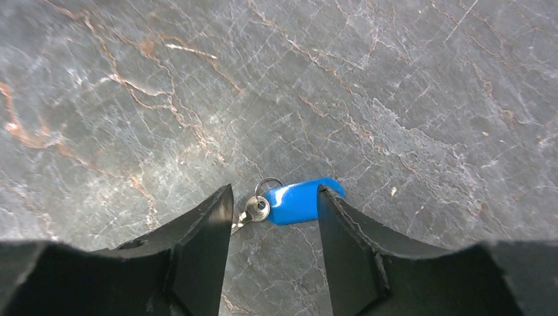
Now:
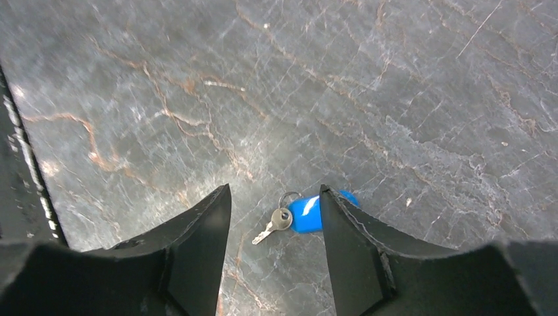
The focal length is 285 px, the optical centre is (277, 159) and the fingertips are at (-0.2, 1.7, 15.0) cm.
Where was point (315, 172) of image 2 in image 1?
[296, 157]
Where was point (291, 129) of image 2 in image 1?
[270, 106]
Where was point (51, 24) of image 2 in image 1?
out of view
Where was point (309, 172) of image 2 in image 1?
[290, 157]
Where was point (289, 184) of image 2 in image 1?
[266, 169]
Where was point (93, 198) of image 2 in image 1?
[13, 182]
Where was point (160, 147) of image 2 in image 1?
[108, 121]
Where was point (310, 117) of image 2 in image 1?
[291, 94]
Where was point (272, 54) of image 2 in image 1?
[250, 19]
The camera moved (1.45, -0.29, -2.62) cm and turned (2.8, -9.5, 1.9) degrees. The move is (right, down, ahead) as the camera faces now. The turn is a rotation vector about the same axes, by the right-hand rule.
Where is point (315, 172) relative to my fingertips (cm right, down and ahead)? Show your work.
In image 1: (296, 157)
Lens distortion: small
Corrected for the turn = (296, 157) rotated by (-2.8, 9.5, -1.9) degrees = (345, 170)
Shift in x = 345 − 315 = 30 px
Pixels from centre = 345 − 277 = 68 px
Depth = (focal length × move right − pixels from centre × move ahead) ÷ shift = (285 × 1.45 − 68 × (-2.62)) ÷ 30 = (413.25 − (-178.16)) ÷ 30 = 591.41 ÷ 30 = 19.7 cm
Right of the camera = (x − centre x) × depth ÷ focal length = (315 − 277) × 19.7 ÷ 285 = 2.6 cm
Down from the camera = (y − centre y) × depth ÷ focal length = (172 − 159) × 19.7 ÷ 285 = 0.9 cm
Offset = (right, down, depth) − fingertips = (2.6, 0.9, 19.7) − (-0.2, 1.7, 15.0) = (2.8, -0.8, 4.7) cm
Between the fingers? no
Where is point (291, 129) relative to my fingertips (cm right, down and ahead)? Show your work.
In image 1: (270, 106)
Lens distortion: small
Corrected for the turn = (270, 106) rotated by (-2.8, 9.5, -1.9) degrees = (316, 119)
Shift in x = 316 − 291 = 25 px
Pixels from centre = 316 − 277 = 39 px
Depth = (focal length × move right − pixels from centre × move ahead) ÷ shift = (285 × 1.45 − 39 × (-2.62)) ÷ 25 = (413.25 − (-102.18)) ÷ 25 = 515.43 ÷ 25 = 20.6 cm
Right of the camera = (x − centre x) × depth ÷ focal length = (291 − 277) × 20.6 ÷ 285 = 1.0 cm
Down from the camera = (y − centre y) × depth ÷ focal length = (129 − 159) × 20.6 ÷ 285 = -2.2 cm
Offset = (right, down, depth) − fingertips = (1.0, -2.2, 20.6) − (-0.2, 1.7, 15.0) = (1.2, -3.9, 5.6) cm
Between the fingers? no
